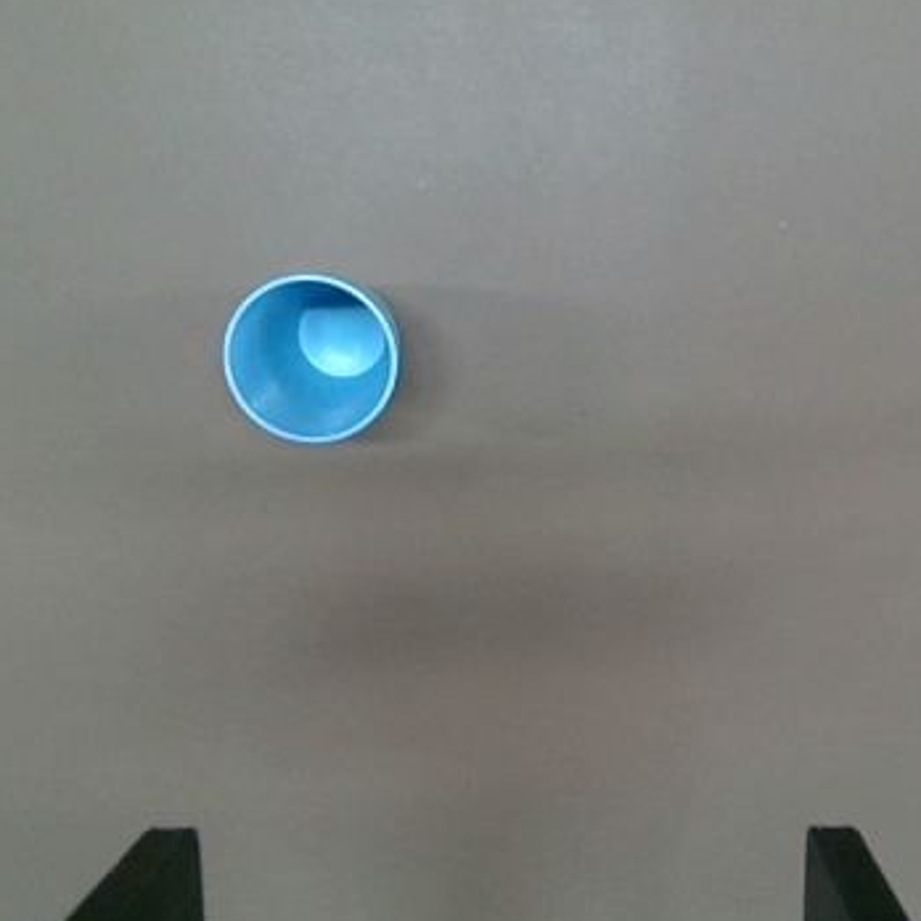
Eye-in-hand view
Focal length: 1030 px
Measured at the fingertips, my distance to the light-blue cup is 45.0 centimeters.
